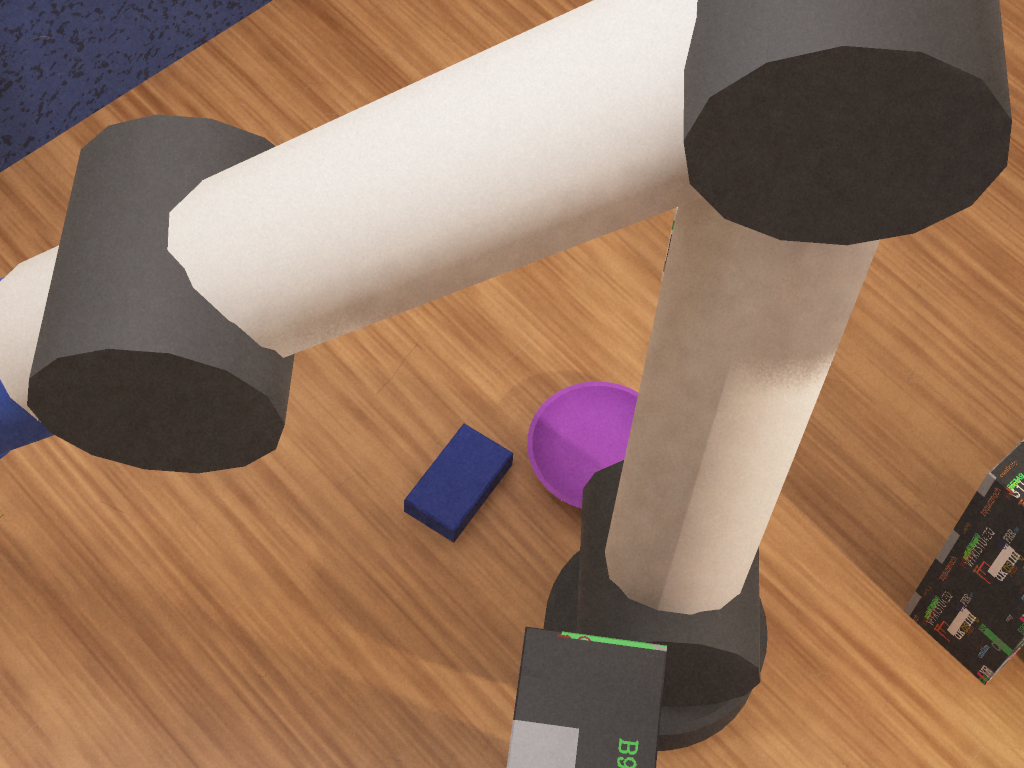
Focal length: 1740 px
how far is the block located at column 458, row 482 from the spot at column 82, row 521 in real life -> Roughly 21.4 cm in a straight line.
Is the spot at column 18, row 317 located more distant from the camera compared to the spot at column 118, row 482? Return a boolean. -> False
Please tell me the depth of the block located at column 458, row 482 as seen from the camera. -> Approximately 99.1 cm.
